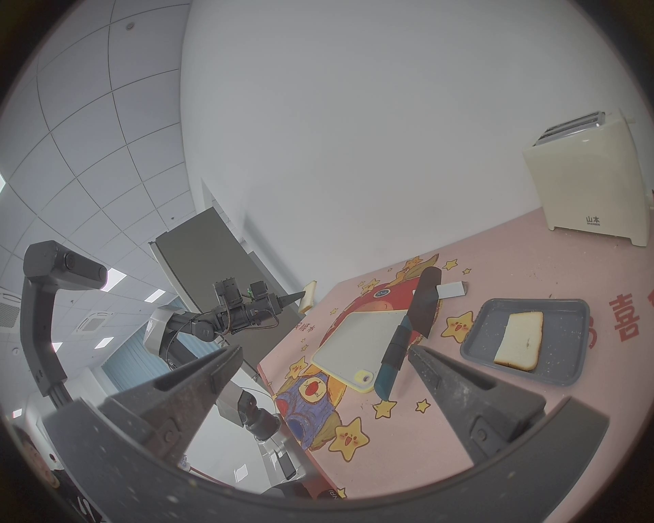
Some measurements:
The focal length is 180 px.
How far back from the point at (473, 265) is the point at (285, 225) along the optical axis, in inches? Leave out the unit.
27.1
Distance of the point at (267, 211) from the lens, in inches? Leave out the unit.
41.4
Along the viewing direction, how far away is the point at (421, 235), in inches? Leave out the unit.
20.0
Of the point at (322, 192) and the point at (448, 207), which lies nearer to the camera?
point at (448, 207)
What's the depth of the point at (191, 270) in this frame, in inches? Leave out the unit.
35.1
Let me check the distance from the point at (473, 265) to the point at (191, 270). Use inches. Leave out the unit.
49.4
